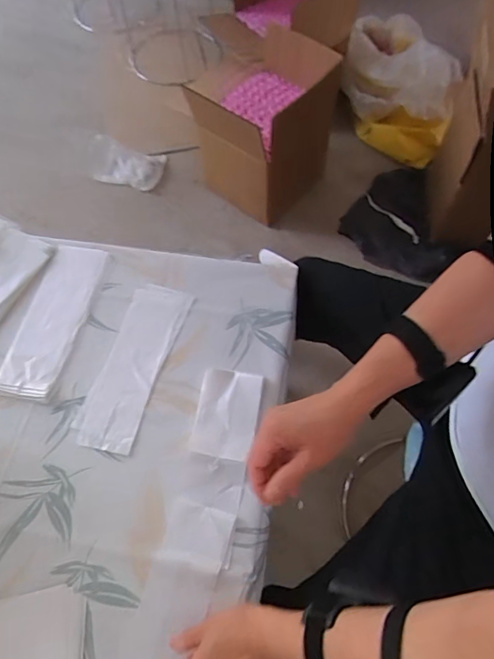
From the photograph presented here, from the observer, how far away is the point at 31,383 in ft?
2.051

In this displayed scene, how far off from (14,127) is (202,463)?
1.203 metres

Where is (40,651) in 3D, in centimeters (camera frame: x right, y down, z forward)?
(-22.4, 35.1, 48.8)

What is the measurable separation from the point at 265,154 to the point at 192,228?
13.45 inches

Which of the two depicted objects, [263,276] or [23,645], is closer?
[23,645]

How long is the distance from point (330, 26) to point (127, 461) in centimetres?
129.1

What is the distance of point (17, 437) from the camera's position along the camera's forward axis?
0.593 meters

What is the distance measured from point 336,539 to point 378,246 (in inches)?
30.26

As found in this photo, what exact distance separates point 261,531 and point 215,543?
0.057 meters

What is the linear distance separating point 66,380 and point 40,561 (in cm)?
22.7

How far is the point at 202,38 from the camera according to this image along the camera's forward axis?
1.618 m

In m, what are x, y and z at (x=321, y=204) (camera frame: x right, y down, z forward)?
(0.226, -0.378, 1.356)

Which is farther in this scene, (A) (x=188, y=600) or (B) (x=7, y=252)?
(B) (x=7, y=252)

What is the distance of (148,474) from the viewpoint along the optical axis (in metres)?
0.570

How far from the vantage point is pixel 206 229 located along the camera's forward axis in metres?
1.348

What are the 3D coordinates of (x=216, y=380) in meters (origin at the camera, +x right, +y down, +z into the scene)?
(-0.043, 0.070, 0.625)

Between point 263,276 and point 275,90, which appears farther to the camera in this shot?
point 275,90

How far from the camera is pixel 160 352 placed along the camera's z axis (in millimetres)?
654

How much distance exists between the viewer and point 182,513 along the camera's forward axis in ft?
1.805

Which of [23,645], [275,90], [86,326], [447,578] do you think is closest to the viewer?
[447,578]

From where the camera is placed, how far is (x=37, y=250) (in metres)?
0.713

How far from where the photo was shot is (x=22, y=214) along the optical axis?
1240 millimetres

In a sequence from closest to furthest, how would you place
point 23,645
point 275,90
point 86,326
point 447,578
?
point 447,578 → point 23,645 → point 86,326 → point 275,90
